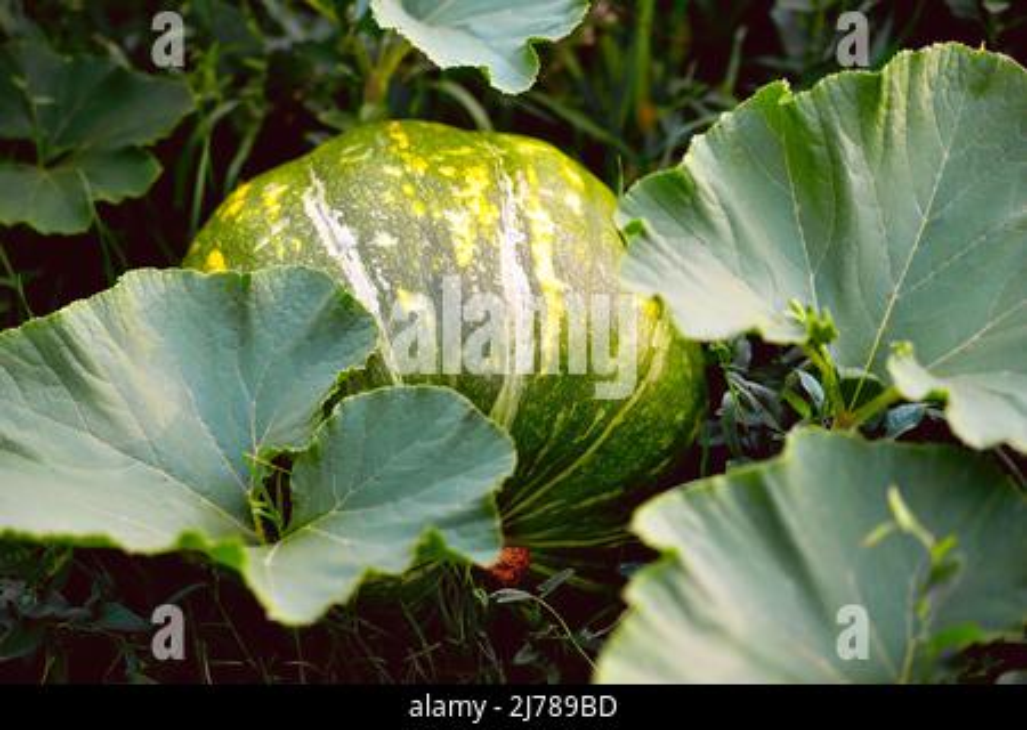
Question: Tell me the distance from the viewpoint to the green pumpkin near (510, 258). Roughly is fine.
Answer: 1.19 m or so.

